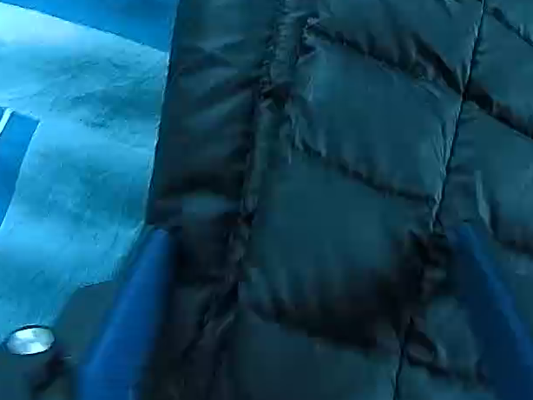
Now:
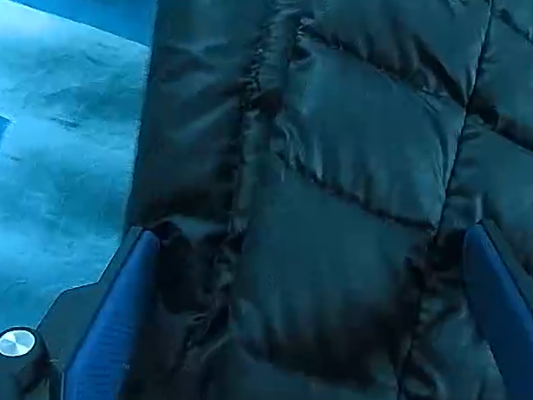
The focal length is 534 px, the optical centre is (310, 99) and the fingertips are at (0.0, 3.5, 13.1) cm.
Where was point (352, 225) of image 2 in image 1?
[356, 201]
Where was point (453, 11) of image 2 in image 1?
[449, 11]
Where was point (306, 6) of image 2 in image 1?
[312, 8]
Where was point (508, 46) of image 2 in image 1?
[500, 42]
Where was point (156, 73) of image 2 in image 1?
[175, 70]
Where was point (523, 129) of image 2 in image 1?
[516, 116]
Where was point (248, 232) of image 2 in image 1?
[258, 210]
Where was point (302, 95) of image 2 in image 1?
[308, 85]
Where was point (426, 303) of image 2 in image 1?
[429, 273]
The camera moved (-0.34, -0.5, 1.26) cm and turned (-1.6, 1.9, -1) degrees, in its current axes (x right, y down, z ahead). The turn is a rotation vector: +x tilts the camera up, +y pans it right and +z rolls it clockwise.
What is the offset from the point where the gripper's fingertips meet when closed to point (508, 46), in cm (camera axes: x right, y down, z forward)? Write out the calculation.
Match in image 1: (500, 42)
Lens distortion: large, but it has little effect on this depth
Without the rotation = (500, 42) rotated by (1.6, -1.9, 1) degrees = (482, 31)
Shift in x = 482 - 508 = -26 px
Pixels from centre = 482 - 310 = 172 px
Depth = (focal length × move right - pixels from centre × move ahead) / shift = (534 × (-0.34) - 172 × 1.26) / (-26) = (-181.56 - 216.72) / (-26) = -398.28 / (-26) = 15.3 cm
Right of the camera ≈ 6.0 cm
Down from the camera ≈ -1.6 cm
Offset = (right, down, depth) - fingertips = (6.0, -1.6, 15.3) - (0.0, 3.5, 13.1) = (6.0, -5.1, 2.2) cm
If I closed now, would that point be between the fingertips? no
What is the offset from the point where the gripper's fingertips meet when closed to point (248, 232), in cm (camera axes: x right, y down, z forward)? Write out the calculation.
Match in image 1: (258, 210)
Lens distortion: small
Without the rotation = (258, 210) rotated by (1.6, -1.9, 1) degrees = (239, 194)
Shift in y = 194 - 232 = -38 px
Pixels from centre = 194 - 99 = 95 px
Depth = (focal length × move down - pixels from centre × move ahead) / shift = (534 × (-0.5) - 95 × 1.26) / (-38) = (-267 - 119.7) / (-38) = -386.7 / (-38) = 10.2 cm
Right of the camera = (x - centre x) × depth / focal length = (248 - 310) × 10.2 / 534 = -1.2 cm
Down from the camera = (y - centre y) × depth / focal length = (232 - 99) × 10.2 / 534 = 2.5 cm
Offset = (right, down, depth) - fingertips = (-1.2, 2.5, 10.2) - (0.0, 3.5, 13.1) = (-1.2, -1.0, -2.9) cm
If I closed now, would that point be between the fingertips? maybe
